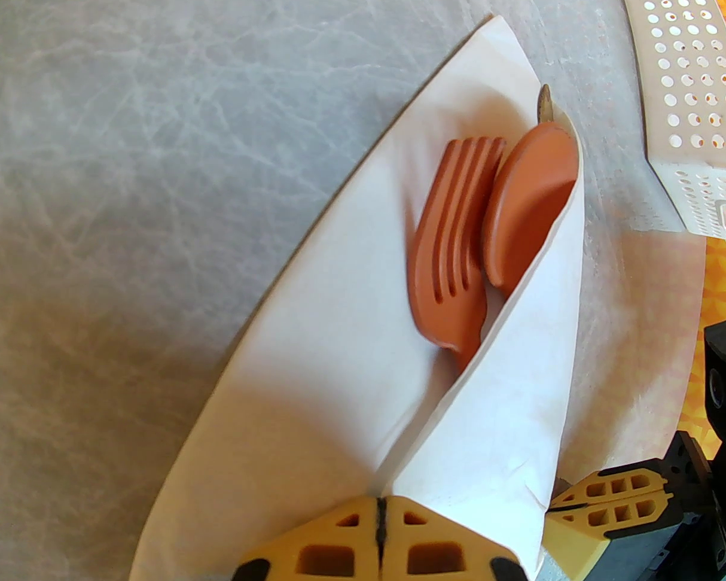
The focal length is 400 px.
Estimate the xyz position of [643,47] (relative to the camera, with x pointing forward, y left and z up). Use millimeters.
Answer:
(175, -189, 168)

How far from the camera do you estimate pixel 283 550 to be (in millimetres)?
62

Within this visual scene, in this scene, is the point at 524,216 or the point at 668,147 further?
the point at 668,147

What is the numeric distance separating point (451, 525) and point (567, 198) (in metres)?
0.082

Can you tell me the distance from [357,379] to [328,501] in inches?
1.18

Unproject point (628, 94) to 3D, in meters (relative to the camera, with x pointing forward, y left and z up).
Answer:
(0.171, -0.154, 0.117)

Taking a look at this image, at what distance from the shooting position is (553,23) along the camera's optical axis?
119 mm

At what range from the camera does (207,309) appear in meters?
0.064

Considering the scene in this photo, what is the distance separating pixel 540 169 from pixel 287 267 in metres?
0.061

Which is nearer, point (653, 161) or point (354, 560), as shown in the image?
point (354, 560)

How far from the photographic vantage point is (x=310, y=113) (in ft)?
0.230

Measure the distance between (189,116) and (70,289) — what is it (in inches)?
1.34

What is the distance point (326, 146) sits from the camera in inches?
2.87

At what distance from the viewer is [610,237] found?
0.510 feet

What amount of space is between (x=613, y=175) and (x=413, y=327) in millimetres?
141

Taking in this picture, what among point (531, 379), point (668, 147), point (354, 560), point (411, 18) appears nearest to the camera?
point (354, 560)

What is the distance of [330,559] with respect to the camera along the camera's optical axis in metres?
0.066

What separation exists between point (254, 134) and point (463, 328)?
2.46 inches

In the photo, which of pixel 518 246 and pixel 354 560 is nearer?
pixel 354 560

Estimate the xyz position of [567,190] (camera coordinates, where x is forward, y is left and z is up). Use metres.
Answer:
(0.091, -0.052, 0.026)

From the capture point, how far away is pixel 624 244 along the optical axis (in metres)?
0.169

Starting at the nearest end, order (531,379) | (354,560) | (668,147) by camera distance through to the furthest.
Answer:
(354,560), (531,379), (668,147)

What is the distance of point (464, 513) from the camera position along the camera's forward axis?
0.102 metres
